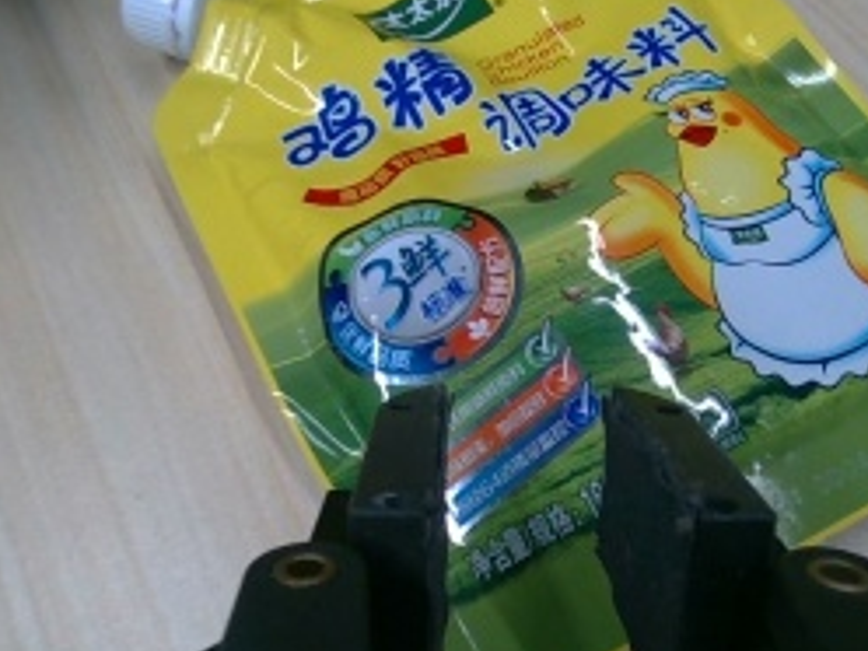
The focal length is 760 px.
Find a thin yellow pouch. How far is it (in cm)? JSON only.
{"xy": [551, 190], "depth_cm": 15.5}
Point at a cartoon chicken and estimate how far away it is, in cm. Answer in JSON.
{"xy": [789, 243], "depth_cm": 14.5}
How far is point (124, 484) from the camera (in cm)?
16.0
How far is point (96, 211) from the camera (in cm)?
18.9
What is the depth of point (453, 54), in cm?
18.3
